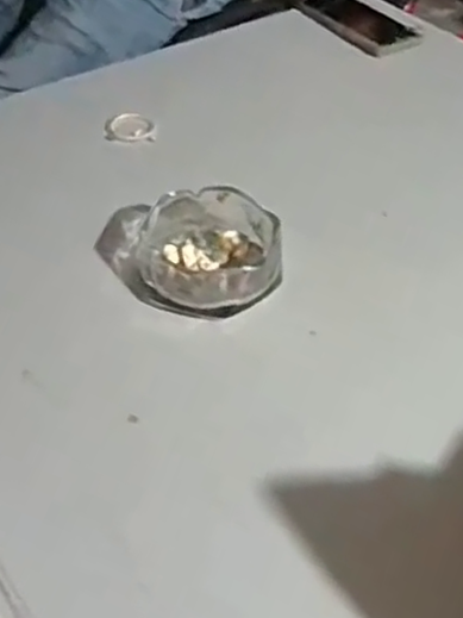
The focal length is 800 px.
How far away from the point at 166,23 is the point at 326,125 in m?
0.351

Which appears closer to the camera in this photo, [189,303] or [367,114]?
[189,303]

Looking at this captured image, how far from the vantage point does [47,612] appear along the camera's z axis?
0.464 meters

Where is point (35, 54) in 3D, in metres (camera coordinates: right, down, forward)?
(-0.275, -0.356, 1.093)

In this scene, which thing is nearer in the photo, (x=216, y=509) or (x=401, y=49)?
(x=216, y=509)

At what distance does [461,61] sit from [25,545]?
2.494 feet

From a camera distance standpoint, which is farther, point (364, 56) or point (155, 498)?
point (364, 56)

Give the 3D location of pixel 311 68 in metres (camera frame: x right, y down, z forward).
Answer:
(0.098, -0.295, 0.971)

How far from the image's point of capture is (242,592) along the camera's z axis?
0.479 meters

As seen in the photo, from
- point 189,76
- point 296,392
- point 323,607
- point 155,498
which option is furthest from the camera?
point 189,76

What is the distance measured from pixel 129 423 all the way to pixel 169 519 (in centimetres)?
7.8

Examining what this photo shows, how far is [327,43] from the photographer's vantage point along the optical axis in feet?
3.196

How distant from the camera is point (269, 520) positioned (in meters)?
0.510

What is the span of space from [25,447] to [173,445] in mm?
99

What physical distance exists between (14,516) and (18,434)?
6.1 centimetres

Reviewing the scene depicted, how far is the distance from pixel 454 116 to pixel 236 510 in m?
0.645

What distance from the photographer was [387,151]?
99.1 cm

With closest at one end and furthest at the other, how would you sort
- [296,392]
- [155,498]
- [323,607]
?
[323,607] < [155,498] < [296,392]

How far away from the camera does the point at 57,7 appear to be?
1156 mm

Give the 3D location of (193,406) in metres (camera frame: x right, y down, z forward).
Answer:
(-0.027, 0.068, 0.568)

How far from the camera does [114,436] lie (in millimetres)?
552

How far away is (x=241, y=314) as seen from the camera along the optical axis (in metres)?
0.632

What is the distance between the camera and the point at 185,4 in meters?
1.173
